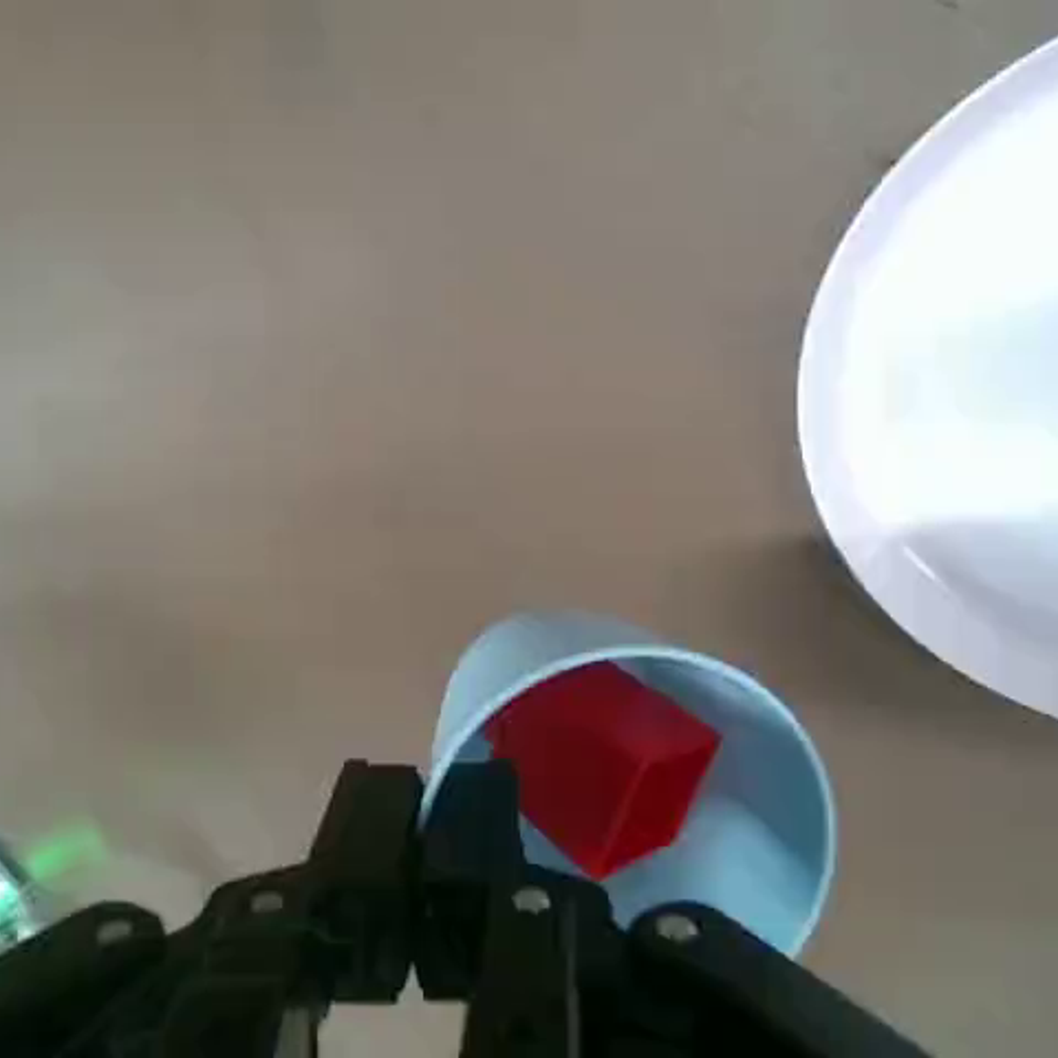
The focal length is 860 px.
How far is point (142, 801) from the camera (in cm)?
74.0
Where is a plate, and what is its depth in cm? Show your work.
Pixel: (992, 362)
Edges: (989, 82), (989, 686)
Apparent span = 686 - 82 = 604 px
Physical span ≈ 16.0 cm
Depth = focal length · physical span / apparent span = 860 · 16.0 / 604 = 22.8 cm
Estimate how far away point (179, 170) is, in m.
0.404
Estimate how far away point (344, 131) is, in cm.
33.7
